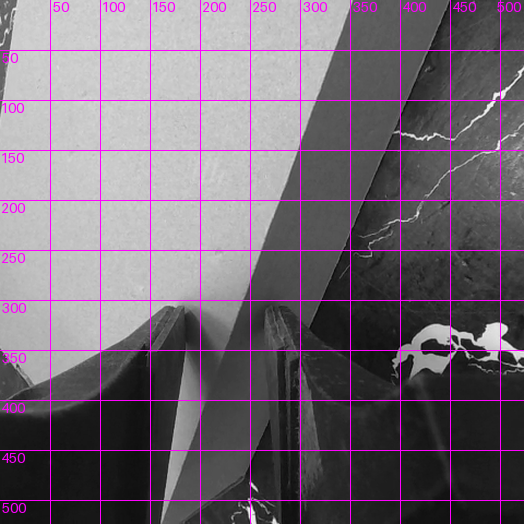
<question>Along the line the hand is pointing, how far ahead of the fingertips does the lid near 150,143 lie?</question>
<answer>2.0 inches.</answer>
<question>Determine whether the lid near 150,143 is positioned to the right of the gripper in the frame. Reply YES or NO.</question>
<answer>NO.</answer>
